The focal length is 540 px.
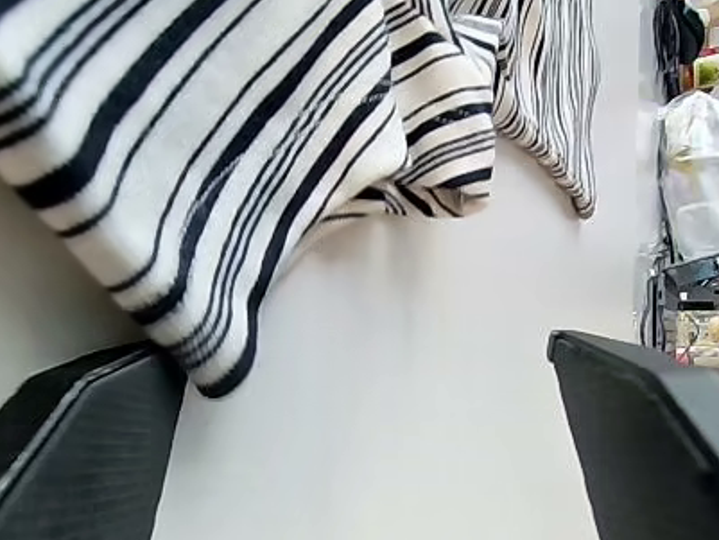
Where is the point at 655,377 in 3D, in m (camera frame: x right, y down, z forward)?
(0.037, 0.014, 0.067)

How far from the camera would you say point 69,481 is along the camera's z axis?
0.204 feet

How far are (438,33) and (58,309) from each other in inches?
4.32

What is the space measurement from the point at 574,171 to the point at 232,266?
0.919 feet

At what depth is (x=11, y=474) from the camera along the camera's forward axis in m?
0.056

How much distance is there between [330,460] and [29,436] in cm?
8.6

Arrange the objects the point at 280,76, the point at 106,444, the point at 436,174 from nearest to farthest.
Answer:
the point at 106,444 → the point at 280,76 → the point at 436,174

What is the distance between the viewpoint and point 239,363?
0.088 m

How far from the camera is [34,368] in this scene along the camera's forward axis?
8.0 cm

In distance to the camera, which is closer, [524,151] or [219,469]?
[219,469]

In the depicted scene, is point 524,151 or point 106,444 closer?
point 106,444

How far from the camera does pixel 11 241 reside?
80 millimetres

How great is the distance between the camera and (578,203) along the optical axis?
349mm

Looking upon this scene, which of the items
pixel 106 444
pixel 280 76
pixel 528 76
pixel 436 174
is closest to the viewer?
pixel 106 444

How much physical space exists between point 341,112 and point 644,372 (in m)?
0.071

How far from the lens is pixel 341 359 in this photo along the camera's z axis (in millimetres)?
140

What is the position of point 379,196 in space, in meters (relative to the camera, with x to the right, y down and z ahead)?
(0.005, -0.018, 0.135)

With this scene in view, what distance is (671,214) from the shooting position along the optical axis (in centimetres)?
84.7

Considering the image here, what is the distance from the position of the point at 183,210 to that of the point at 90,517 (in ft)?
0.139

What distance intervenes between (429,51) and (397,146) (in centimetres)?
3.5

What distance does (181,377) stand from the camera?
92 mm

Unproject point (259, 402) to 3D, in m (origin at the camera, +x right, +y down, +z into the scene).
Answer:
(-0.021, 0.028, 0.114)

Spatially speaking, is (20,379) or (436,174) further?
(436,174)
